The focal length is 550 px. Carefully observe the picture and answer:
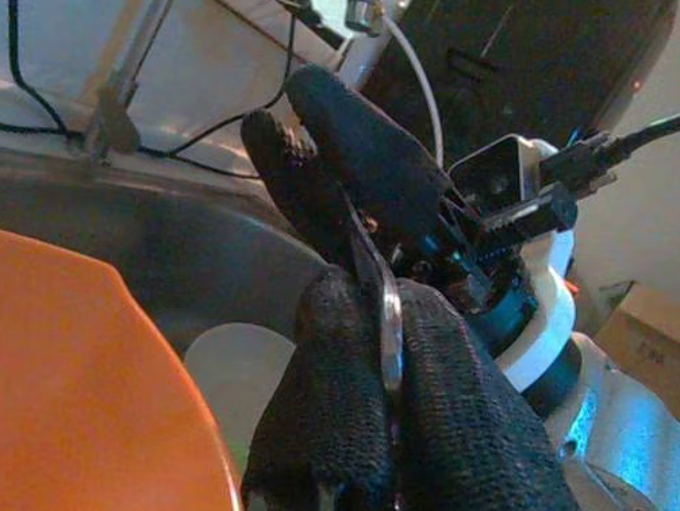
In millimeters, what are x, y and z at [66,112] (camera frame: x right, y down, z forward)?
(-271, -141, 530)

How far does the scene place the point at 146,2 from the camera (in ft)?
1.784

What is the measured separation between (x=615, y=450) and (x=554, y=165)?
0.099 meters

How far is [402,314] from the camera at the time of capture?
77mm

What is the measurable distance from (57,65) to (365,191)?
1.607 ft

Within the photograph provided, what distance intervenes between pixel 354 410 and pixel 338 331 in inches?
0.55

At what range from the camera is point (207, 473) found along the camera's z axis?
194 millimetres

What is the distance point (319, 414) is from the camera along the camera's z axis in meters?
0.061

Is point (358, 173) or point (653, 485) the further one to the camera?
point (653, 485)

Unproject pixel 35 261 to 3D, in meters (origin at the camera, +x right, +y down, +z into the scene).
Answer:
(-0.122, 0.003, 0.214)

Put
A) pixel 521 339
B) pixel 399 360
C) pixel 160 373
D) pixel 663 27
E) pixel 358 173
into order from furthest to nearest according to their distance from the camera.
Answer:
pixel 663 27, pixel 160 373, pixel 521 339, pixel 358 173, pixel 399 360

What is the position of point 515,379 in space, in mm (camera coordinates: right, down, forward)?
(54, 38, 170)

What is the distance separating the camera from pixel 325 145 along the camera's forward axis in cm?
14.7

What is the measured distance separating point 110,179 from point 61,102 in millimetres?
92

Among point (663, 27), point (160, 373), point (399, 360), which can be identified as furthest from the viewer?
point (663, 27)

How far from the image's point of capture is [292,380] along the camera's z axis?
0.229ft

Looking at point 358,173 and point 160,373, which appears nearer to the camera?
point 358,173

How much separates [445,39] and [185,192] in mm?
397

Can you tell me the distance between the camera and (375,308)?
0.080m

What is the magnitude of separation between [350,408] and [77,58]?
57.1 centimetres

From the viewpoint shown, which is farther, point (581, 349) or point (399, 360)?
point (581, 349)

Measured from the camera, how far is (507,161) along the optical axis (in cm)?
19.8

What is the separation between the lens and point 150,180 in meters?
0.583
